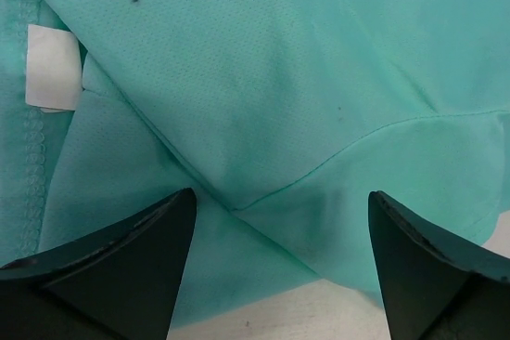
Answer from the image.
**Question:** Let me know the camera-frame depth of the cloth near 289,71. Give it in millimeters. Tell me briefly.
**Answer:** It's about 170 mm away.

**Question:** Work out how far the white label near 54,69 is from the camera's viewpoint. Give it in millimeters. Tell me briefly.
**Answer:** That's 126 mm.

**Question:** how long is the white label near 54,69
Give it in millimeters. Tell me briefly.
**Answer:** 28 mm end to end.

